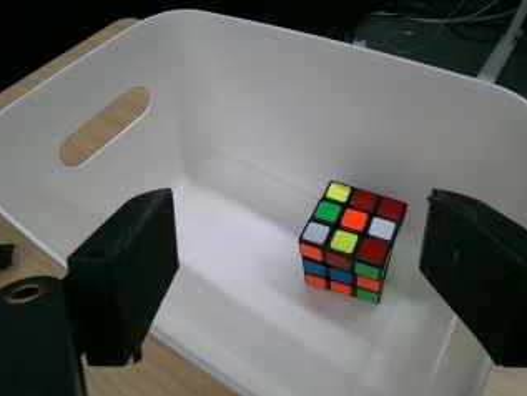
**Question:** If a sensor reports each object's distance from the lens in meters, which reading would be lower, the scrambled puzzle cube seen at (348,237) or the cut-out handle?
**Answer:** the scrambled puzzle cube

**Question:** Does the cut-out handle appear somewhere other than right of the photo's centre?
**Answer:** yes

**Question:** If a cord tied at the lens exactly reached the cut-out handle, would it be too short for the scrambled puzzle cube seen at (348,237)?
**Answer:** no

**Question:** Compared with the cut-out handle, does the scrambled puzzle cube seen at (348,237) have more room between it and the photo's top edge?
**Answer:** yes

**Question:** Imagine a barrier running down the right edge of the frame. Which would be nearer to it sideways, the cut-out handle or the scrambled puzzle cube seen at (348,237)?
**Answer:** the scrambled puzzle cube

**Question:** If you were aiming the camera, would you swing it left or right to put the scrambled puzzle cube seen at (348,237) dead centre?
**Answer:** right

